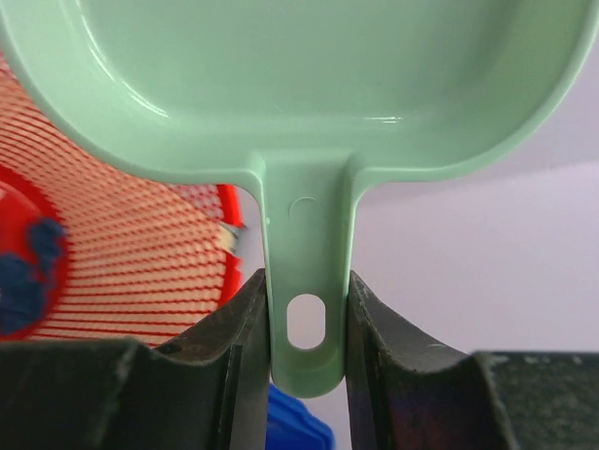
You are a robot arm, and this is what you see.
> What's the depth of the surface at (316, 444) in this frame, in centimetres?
approximately 46.0 cm
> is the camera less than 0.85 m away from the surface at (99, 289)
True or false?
true
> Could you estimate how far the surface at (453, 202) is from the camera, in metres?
approximately 0.580 m
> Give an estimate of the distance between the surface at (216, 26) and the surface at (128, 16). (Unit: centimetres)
approximately 2.5 cm
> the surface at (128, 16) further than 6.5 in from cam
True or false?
false
